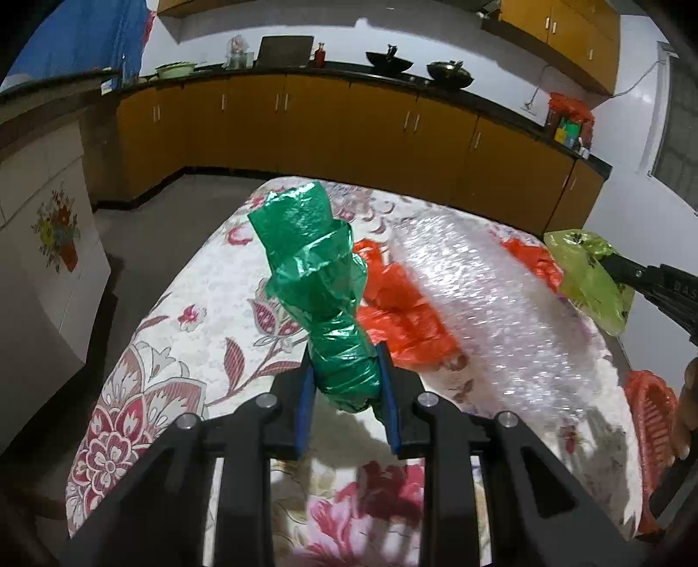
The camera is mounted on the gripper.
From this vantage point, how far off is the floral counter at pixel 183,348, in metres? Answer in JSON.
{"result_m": 0.174}
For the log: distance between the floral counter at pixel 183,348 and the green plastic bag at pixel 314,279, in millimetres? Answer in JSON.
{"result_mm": 149}
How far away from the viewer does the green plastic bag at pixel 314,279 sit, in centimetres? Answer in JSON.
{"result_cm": 9.3}
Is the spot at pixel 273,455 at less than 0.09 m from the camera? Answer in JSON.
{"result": true}
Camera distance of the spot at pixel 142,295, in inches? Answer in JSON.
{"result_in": 31.6}
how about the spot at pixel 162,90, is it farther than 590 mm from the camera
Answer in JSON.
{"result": true}
